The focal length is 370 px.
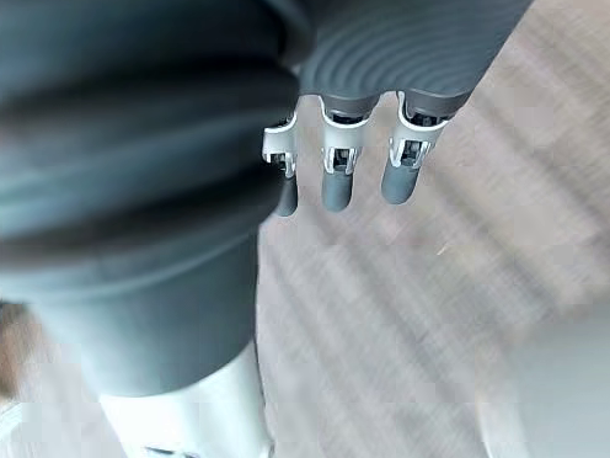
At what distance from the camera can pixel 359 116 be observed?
5.56 inches

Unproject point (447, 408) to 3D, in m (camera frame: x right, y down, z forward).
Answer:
(0.213, 0.269, 0.550)

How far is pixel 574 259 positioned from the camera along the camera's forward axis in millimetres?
516

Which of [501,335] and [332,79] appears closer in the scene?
[332,79]

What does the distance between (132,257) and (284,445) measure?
0.721m

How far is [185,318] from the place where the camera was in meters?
0.060

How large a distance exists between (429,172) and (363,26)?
0.606m

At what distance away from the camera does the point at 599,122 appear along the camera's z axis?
534 millimetres

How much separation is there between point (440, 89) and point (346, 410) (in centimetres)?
62.9

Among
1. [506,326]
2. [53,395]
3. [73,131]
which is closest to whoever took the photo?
[73,131]

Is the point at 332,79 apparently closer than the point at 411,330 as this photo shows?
Yes

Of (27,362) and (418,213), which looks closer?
(418,213)

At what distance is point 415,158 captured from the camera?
0.160 meters

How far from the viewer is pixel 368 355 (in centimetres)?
62.0

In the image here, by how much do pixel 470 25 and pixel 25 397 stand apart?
1.361 metres

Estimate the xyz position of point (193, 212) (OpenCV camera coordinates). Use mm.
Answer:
(-17, -2, 56)

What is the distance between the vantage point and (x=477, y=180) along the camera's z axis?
59.3cm

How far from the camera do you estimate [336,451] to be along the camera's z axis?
616 mm

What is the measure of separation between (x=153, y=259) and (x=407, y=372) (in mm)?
607

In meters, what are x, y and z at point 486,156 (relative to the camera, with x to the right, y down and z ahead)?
(0.288, -0.114, 0.594)

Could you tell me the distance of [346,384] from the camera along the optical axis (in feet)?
2.061

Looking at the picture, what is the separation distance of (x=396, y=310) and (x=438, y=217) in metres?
0.168

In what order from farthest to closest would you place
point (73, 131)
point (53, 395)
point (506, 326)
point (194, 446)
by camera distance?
1. point (53, 395)
2. point (506, 326)
3. point (194, 446)
4. point (73, 131)
